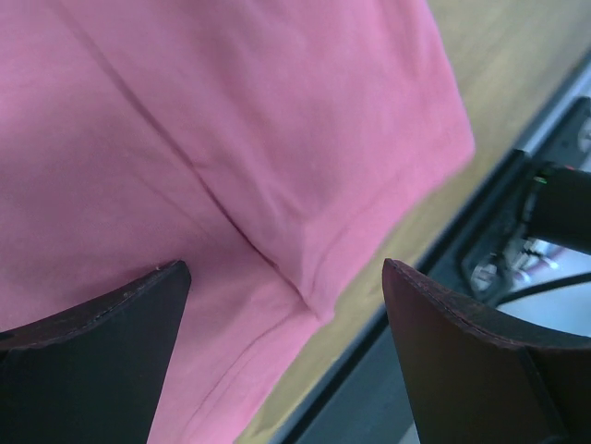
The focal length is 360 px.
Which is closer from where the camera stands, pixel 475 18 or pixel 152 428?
pixel 152 428

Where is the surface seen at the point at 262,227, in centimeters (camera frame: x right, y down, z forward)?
(-1.6, 0.0, 16.9)

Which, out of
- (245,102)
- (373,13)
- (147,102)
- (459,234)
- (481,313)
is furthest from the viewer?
(459,234)

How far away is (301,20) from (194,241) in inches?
4.01

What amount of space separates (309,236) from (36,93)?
0.409ft

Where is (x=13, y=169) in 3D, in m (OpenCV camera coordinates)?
(-0.088, -0.018, 0.110)

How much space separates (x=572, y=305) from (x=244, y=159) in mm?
459

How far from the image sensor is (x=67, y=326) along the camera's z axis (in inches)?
3.16

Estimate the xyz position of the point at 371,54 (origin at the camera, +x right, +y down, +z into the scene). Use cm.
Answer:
(3.6, -8.4, 17.4)

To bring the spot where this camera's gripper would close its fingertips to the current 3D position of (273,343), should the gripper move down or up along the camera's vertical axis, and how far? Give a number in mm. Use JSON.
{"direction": "down", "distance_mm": 47}

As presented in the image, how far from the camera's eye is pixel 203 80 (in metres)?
0.134

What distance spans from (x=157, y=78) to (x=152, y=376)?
0.100m

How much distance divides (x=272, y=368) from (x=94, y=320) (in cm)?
13.6

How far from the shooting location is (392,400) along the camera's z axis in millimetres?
292

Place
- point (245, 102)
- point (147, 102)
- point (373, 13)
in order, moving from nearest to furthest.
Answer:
1. point (147, 102)
2. point (245, 102)
3. point (373, 13)

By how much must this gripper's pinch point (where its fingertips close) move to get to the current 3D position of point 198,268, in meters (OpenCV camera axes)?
(-0.037, 0.002, 0.006)

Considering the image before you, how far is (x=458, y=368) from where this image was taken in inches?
3.16

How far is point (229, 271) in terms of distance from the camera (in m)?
0.166

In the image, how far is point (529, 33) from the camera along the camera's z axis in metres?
0.246

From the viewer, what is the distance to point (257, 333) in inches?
7.39

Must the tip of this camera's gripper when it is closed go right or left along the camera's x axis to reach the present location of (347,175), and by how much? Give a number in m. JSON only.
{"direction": "right", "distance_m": 0.032}

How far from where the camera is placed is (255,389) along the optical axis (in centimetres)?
20.1

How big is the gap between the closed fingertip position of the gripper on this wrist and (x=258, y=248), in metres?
0.025

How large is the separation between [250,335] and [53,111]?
0.129 m

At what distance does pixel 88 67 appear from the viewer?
112 millimetres

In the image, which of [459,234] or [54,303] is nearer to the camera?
[54,303]

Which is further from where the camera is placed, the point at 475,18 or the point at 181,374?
the point at 475,18
